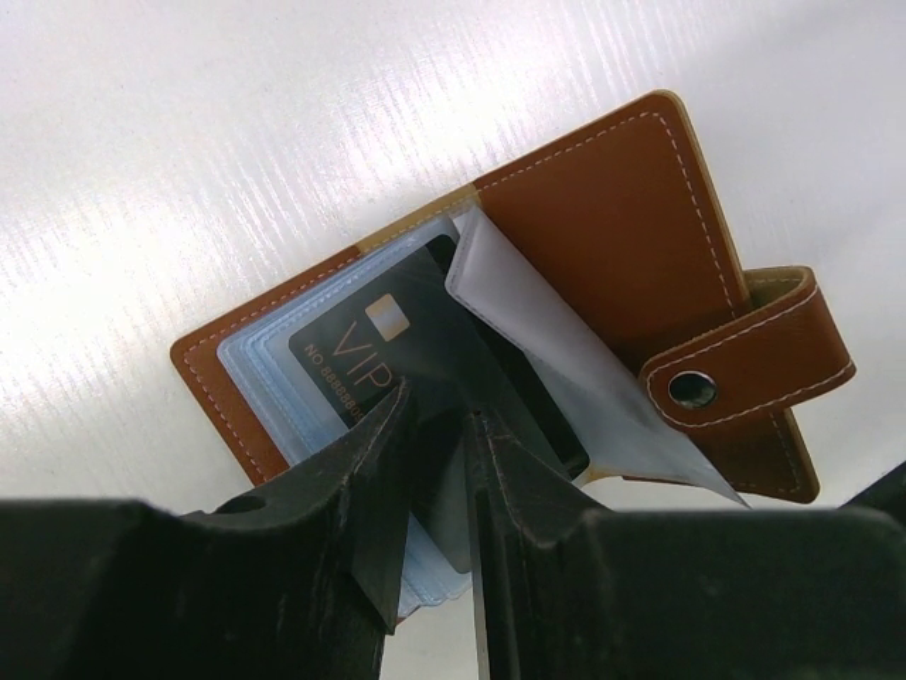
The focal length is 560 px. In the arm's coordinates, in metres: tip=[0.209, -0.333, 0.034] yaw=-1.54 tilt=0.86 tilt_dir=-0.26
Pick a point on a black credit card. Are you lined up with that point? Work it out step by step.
Black credit card: at (401, 326)
Where the gripper would land if lowered vertically: (429, 414)
Error right in the image: about -0.008 m
Error up in the image: about 0.024 m
Image right, in the arm's axes = (cos(yaw), sin(yaw)) = (cos(-1.54), sin(-1.54)) = (0.031, -1.000)
Image up, in the arm's axes = (-sin(yaw), cos(yaw)) = (1.000, 0.031)
Move = error right * image right + error up * image up = -0.008 * (0.031, -1.000) + 0.024 * (1.000, 0.031) = (0.024, 0.009) m
Goal = tip + move = (0.209, -0.333) + (0.024, 0.009) = (0.233, -0.324) m
Length of the move = sqrt(0.024^2 + 0.009^2) = 0.026 m
Lined up (within 0.02 m)? 0.026 >= 0.02, so no
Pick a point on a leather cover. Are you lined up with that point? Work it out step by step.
Leather cover: at (612, 211)
Where the gripper would land if lowered vertically: (429, 414)
Error right in the image: about 0.035 m
Error up in the image: about 0.051 m
Image right, in the arm's axes = (cos(yaw), sin(yaw)) = (cos(-1.54), sin(-1.54)) = (0.031, -1.000)
Image up, in the arm's axes = (-sin(yaw), cos(yaw)) = (1.000, 0.031)
Move = error right * image right + error up * image up = 0.035 * (0.031, -1.000) + 0.051 * (1.000, 0.031) = (0.052, -0.033) m
Goal = tip + move = (0.209, -0.333) + (0.052, -0.033) = (0.261, -0.366) m
Length of the move = sqrt(0.052^2 + (-0.033)^2) = 0.062 m
Lined up (within 0.02 m)? 0.062 >= 0.02, so no
